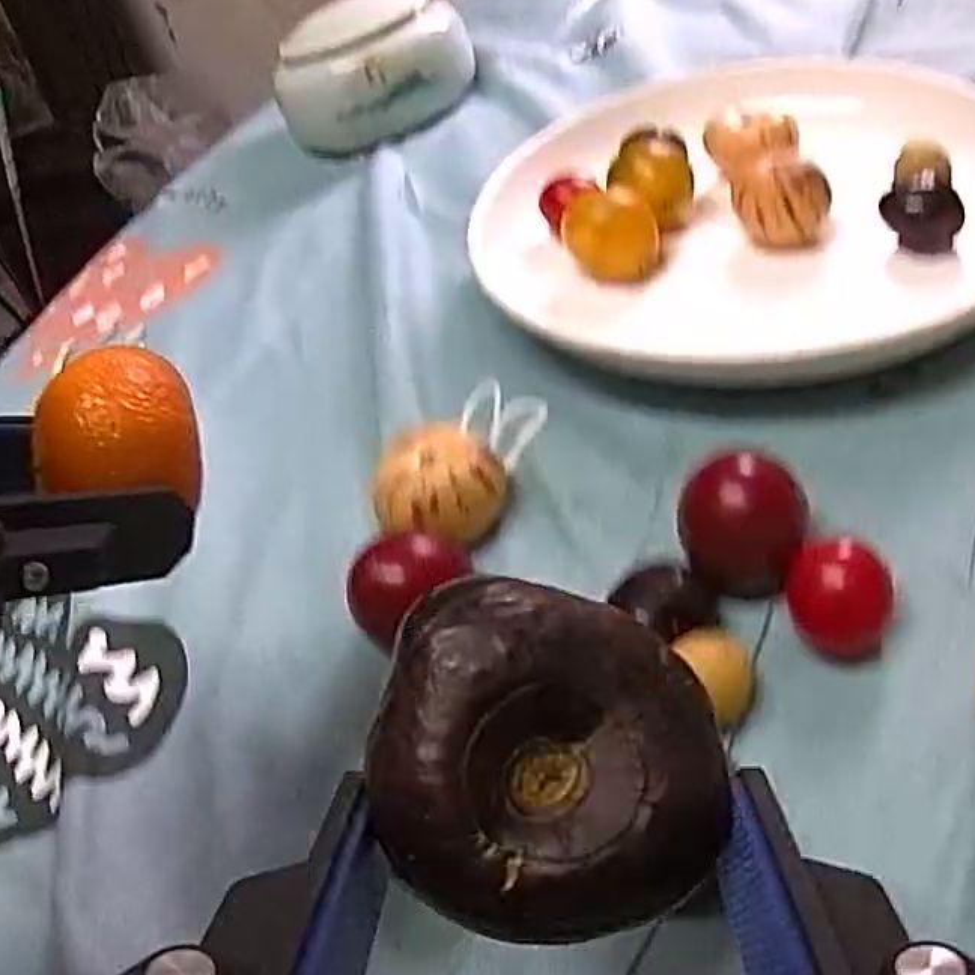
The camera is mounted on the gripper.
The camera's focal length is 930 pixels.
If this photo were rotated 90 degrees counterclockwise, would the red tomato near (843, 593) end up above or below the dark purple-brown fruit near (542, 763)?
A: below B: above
B
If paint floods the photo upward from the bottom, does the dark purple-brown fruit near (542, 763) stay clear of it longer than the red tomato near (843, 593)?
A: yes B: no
B
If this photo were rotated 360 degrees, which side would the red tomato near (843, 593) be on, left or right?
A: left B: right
B
